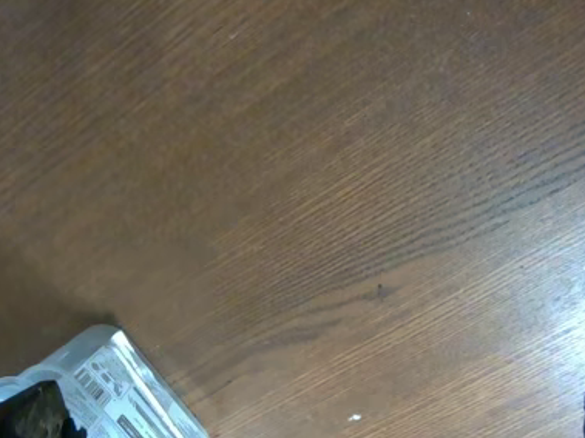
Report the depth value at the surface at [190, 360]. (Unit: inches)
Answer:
12.5 in.
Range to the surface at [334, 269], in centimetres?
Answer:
29.4 cm.
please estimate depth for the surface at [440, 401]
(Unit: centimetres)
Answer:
30.4 cm.
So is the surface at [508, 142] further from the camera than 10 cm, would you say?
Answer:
Yes.
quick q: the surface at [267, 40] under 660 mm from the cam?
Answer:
Yes.
